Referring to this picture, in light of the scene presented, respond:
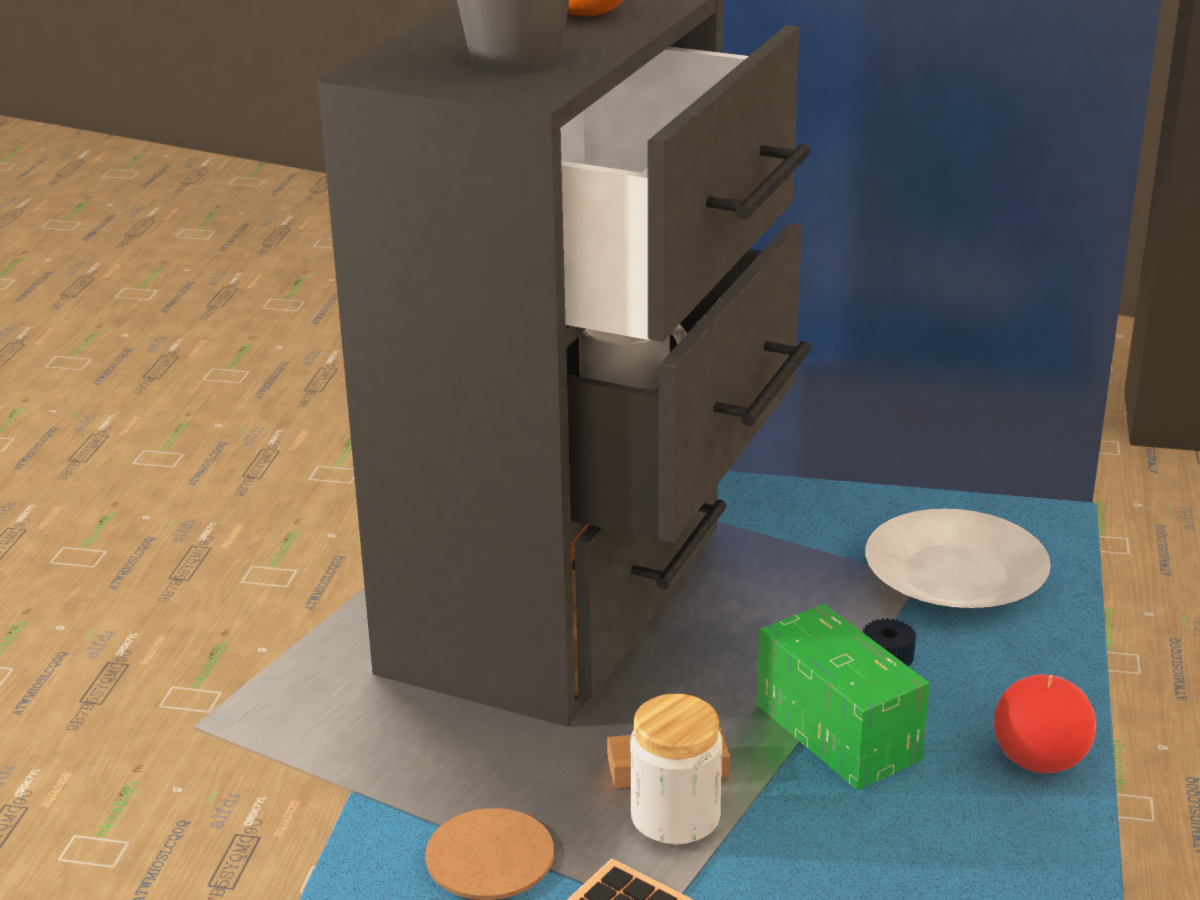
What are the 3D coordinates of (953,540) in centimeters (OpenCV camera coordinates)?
(32.1, 8.2, 167.6)

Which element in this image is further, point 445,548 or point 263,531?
point 263,531

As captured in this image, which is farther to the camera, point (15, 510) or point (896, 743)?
point (15, 510)

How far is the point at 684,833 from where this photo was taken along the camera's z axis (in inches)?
52.15

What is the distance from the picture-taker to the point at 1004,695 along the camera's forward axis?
140.0 cm

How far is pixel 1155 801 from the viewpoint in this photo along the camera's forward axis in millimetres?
2804

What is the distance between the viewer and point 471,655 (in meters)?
1.465

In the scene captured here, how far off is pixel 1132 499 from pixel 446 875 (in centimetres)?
254.5

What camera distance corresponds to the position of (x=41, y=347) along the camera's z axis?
4221 mm

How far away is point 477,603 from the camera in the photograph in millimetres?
1436

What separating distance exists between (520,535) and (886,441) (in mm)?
650

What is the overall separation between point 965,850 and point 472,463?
0.456 m

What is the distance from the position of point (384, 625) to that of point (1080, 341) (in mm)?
773

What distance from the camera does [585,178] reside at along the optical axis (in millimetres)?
1248

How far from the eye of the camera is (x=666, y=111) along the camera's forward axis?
58.93 inches

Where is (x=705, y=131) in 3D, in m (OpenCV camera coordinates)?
(0.073, -0.220, 1.277)

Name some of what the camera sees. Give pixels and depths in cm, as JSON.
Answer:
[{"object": "plate", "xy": [957, 558], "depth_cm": 165.4}, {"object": "coaster", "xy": [489, 854], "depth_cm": 132.4}]

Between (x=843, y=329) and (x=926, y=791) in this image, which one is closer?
(x=926, y=791)
